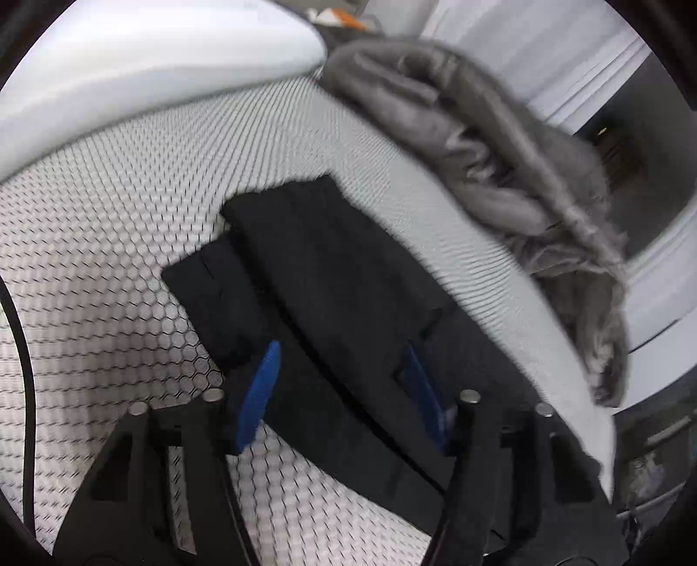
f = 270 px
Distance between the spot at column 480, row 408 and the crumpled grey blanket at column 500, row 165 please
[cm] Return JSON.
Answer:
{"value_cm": 45.5}
